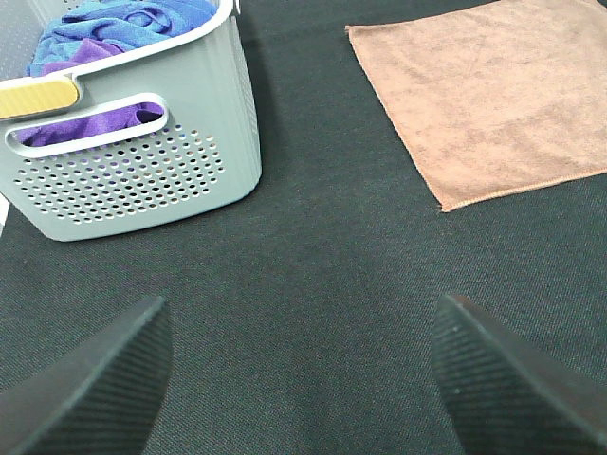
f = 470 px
Prompt: Is the spot at pixel (348, 334) at a shallower depth than the spot at pixel (483, 148)?
(A) Yes (B) No
Response: A

Prompt: Give the 3D distance separating the spot at pixel (348, 334) and the spot at pixel (68, 290).
(A) 9.9 inches (B) 52.5 inches (C) 30.1 inches (D) 17.3 inches
Response: A

Prompt: What's the as-the-crow-flies distance from the spot at pixel (522, 132) to the spot at pixel (338, 220)?
(A) 8.6 inches (B) 2.1 inches (C) 4.3 inches (D) 1.1 inches
Response: A

Prompt: When you look at this picture and think about how far things are from the camera, which would you say is nearer, the spot at pixel (142, 350) or the spot at pixel (43, 354)?
(A) the spot at pixel (43, 354) (B) the spot at pixel (142, 350)
Response: B

Prompt: Can you tell me whether the spot at pixel (68, 290) or the spot at pixel (522, 132) is closer to the camera?
(A) the spot at pixel (68, 290) (B) the spot at pixel (522, 132)
Response: A

Prompt: Distance of the spot at pixel (338, 220) from the lens?
(A) 8.0 inches (B) 38.0 inches (C) 17.4 inches (D) 83.1 inches
Response: C

